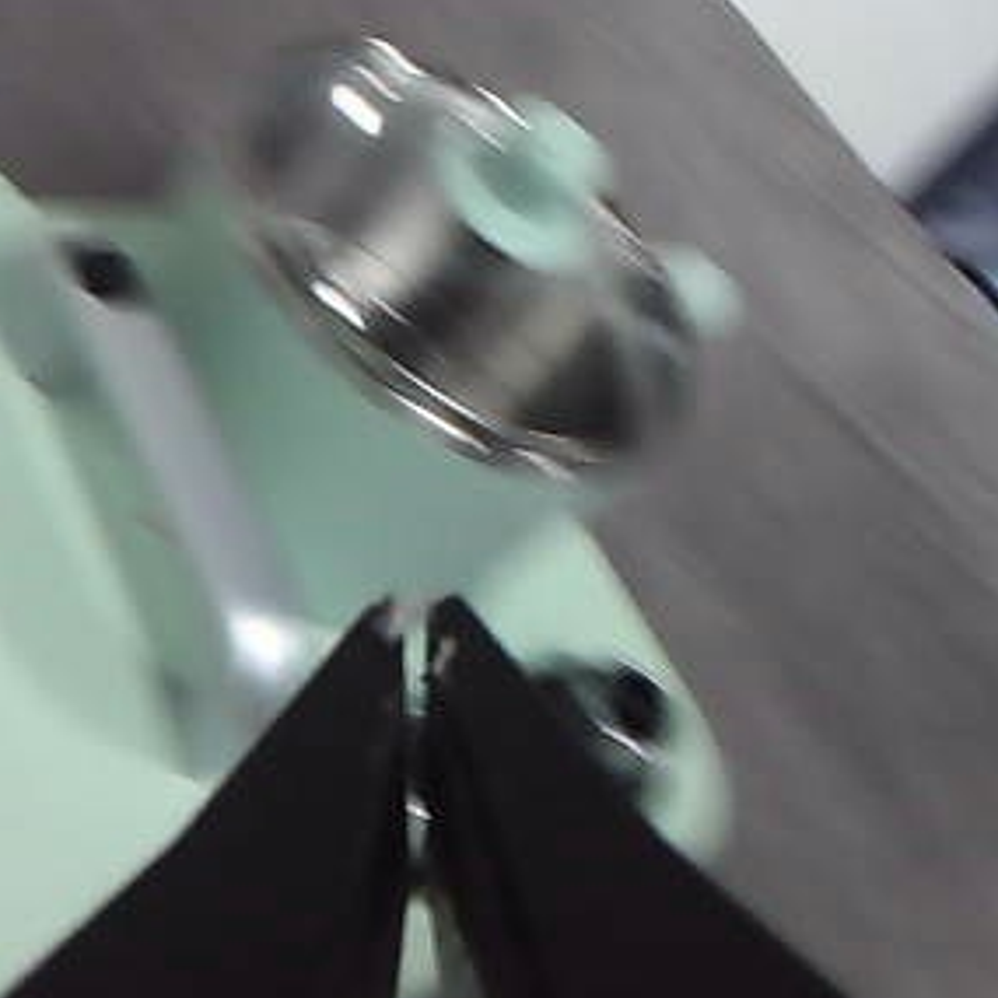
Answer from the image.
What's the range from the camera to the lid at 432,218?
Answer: It's roughly 44.7 cm from the lens.
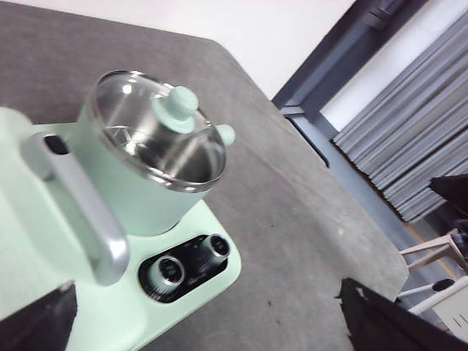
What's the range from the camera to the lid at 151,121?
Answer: It's roughly 39.1 cm from the lens.
